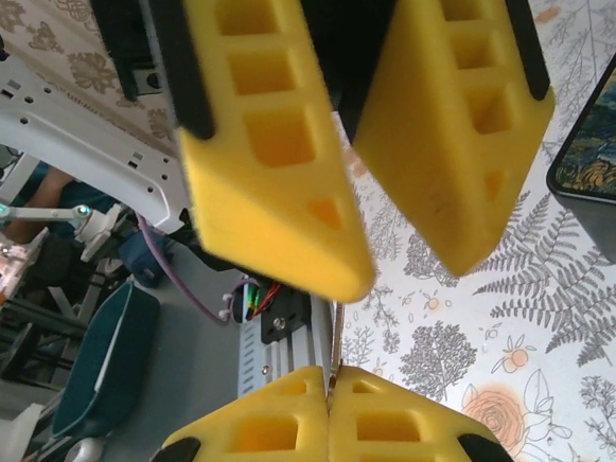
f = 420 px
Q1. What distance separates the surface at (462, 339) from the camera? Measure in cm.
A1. It's roughly 29.5 centimeters from the lens.

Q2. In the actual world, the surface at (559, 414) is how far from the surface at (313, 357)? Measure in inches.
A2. Best guess: 8.8 inches.

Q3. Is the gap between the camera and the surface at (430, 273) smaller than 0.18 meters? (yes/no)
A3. No

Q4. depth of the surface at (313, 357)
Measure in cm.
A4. 40.2 centimeters or so.

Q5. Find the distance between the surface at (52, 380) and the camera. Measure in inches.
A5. Its depth is about 108.1 inches.

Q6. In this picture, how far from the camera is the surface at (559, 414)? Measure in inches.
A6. The depth is 9.0 inches.

